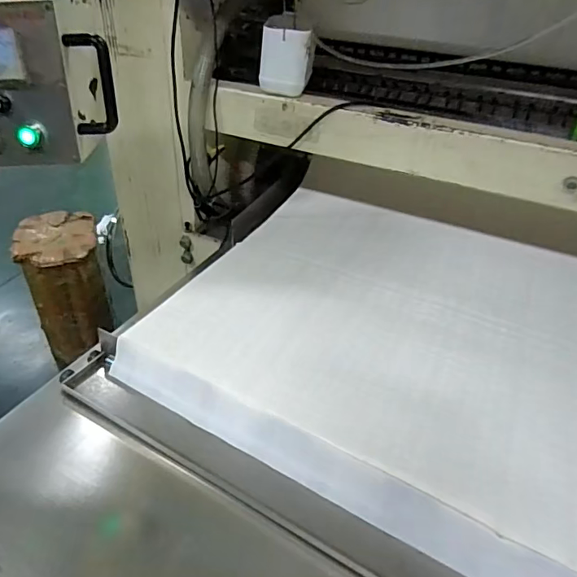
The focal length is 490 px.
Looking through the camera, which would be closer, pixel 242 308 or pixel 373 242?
pixel 242 308

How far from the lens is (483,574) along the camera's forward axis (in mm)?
681

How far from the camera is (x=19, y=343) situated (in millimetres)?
1733

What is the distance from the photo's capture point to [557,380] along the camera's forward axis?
2.956 feet

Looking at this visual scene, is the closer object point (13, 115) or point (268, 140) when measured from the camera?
point (13, 115)

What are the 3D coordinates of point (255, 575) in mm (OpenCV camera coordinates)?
(-51, 420, 725)

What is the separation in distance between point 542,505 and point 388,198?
2.862ft

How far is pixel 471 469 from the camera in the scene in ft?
2.42

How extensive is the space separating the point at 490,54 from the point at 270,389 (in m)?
0.81

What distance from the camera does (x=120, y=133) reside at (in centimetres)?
127.5

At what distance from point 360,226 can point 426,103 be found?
1.095 ft

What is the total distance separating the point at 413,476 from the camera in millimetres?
730

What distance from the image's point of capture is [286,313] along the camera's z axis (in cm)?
98.9

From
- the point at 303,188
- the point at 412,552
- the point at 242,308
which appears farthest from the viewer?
the point at 303,188

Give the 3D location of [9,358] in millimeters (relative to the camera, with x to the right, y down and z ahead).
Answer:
(-1003, 250, 1696)

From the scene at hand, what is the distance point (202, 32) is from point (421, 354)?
0.83 metres

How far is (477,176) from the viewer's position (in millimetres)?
934

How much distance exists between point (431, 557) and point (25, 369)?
150.0 centimetres

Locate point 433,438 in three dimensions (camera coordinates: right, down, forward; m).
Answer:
(0.223, 0.232, 0.779)

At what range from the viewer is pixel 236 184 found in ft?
4.50

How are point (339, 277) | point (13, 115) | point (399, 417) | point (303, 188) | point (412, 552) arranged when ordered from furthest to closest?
1. point (303, 188)
2. point (339, 277)
3. point (399, 417)
4. point (412, 552)
5. point (13, 115)

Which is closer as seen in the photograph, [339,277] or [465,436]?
[465,436]

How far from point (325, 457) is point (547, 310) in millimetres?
587
